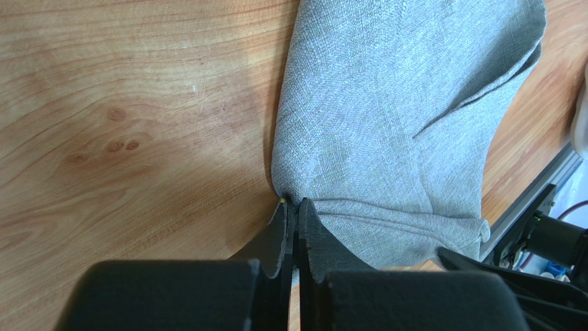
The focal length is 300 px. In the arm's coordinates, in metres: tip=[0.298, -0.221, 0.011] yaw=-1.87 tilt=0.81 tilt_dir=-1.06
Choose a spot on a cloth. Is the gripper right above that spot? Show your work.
Cloth: pixel (409, 69)
Where the gripper would land: (288, 201)
Error right in the picture ≈ 0.088 m
Error up in the picture ≈ 0.066 m
Picture right, in the arm's axes = (cos(yaw), sin(yaw)) = (cos(-1.87), sin(-1.87)) = (-0.295, -0.956)
Picture up, in the arm's axes = (-sin(yaw), cos(yaw)) = (0.956, -0.295)
Move = error right × picture right + error up × picture up = 0.088 × (-0.295, -0.956) + 0.066 × (0.956, -0.295) = (0.037, -0.104) m
Target = tip + move = (0.298, -0.221) + (0.037, -0.104) = (0.335, -0.325) m
Length of the move = √(0.037² + (-0.104)²) = 0.110 m
Lined up (within 0.02 m)? 0.110 ≥ 0.02, so no
